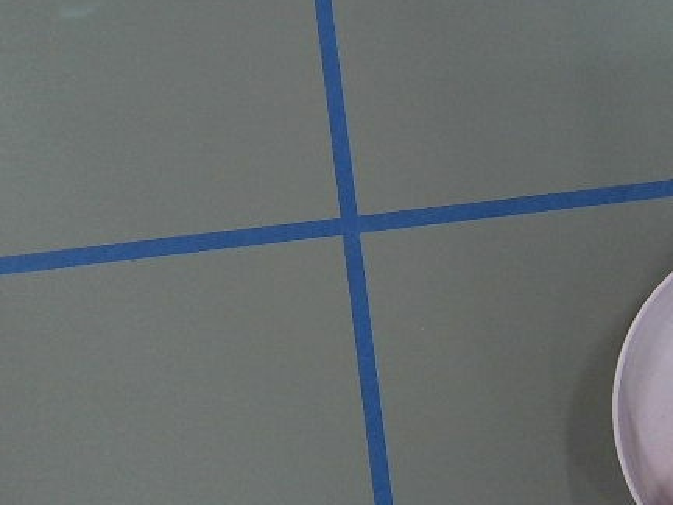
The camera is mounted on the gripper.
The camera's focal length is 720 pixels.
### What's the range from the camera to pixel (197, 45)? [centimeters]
The scene depth at pixel (197, 45) is 43.2 cm.

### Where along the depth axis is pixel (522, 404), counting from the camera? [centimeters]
The distance from the camera to pixel (522, 404) is 40.4 cm.

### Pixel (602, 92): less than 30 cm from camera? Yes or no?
No

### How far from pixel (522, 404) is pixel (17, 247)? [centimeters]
Going straight from pixel (17, 247) to pixel (522, 404) covers 29.7 cm.

